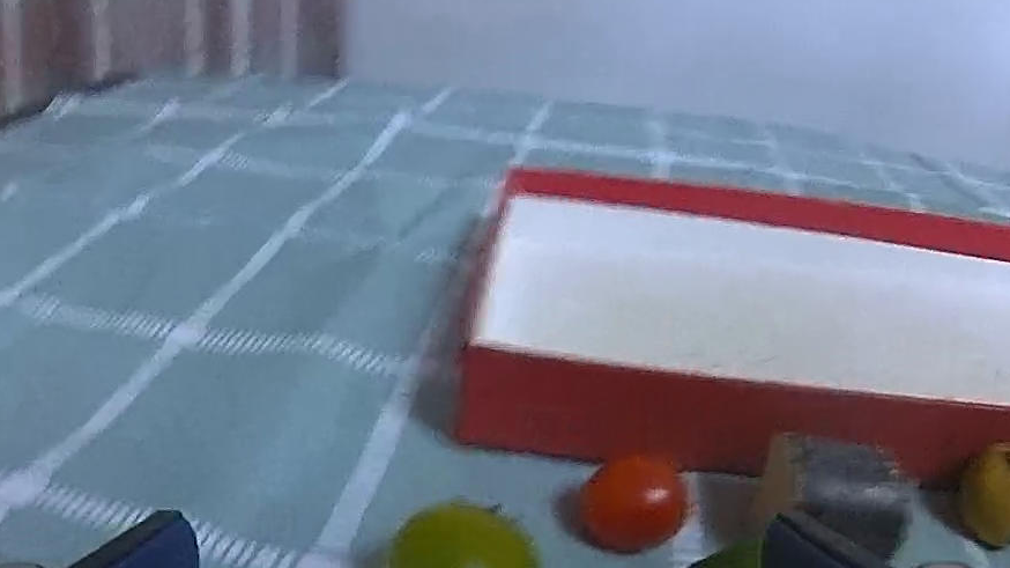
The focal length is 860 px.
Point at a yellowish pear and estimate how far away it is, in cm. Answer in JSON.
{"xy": [1001, 493], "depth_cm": 21.0}
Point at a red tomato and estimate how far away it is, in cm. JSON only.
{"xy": [631, 501], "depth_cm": 20.9}
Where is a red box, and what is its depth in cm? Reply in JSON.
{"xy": [739, 406], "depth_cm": 23.0}
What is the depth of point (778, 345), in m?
0.322
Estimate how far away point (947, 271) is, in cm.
39.3
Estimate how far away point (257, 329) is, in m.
0.308
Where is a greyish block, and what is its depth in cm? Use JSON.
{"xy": [837, 481], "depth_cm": 19.7}
